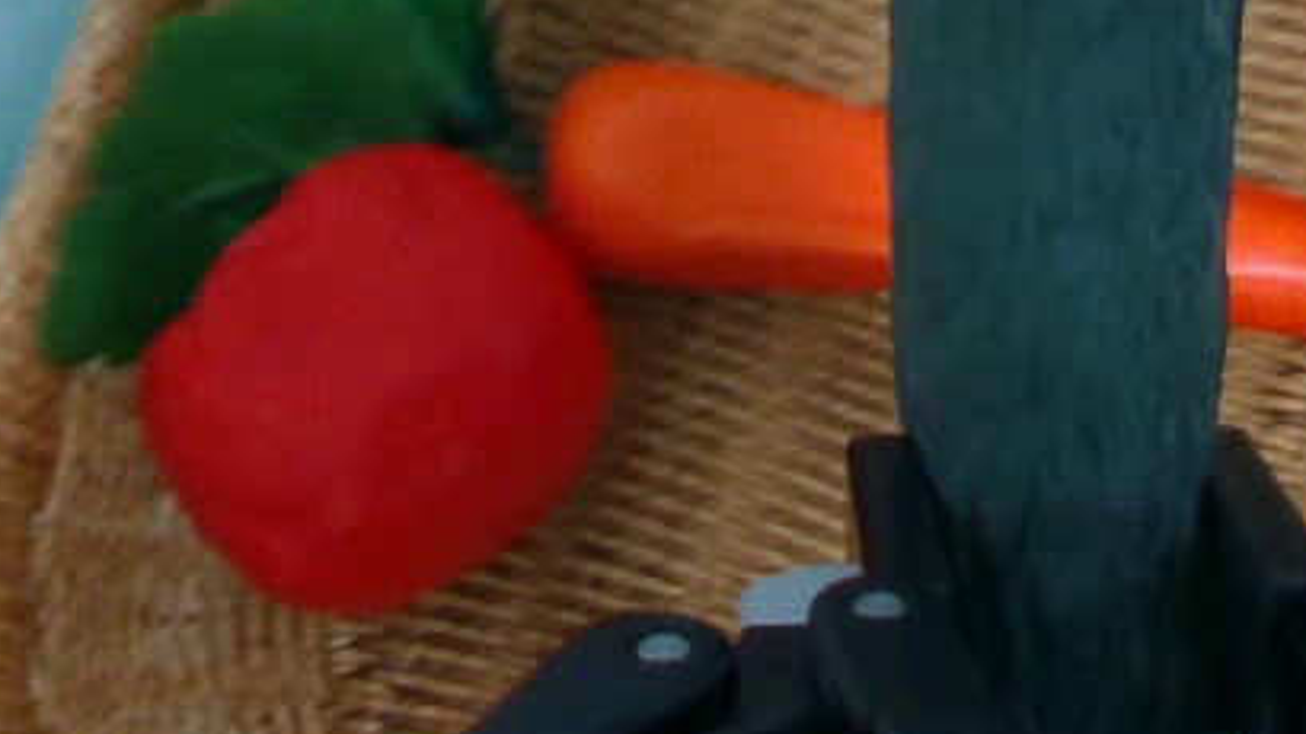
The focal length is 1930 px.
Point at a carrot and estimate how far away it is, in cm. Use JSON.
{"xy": [694, 177], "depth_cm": 33.8}
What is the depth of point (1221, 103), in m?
0.17
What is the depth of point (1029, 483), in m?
0.17
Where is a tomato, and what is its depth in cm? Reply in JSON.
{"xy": [375, 394], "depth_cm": 30.7}
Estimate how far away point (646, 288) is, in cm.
36.5
